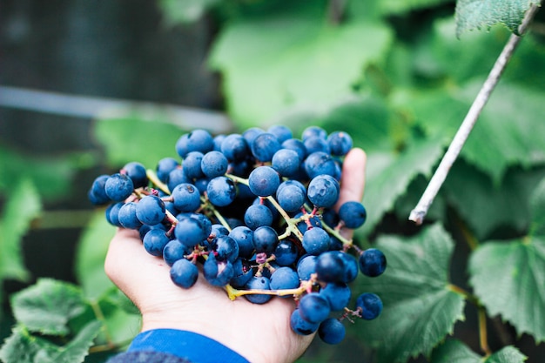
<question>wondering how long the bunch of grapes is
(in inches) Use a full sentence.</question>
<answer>End to end, the bunch of grapes spans about 5.6 inches.</answer>
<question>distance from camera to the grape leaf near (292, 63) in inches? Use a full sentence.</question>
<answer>From the lens, the grape leaf near (292, 63) is about 22.5 inches away.</answer>
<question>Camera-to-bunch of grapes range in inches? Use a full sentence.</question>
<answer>Measured from the camera, the bunch of grapes is 13.0 inches away.</answer>
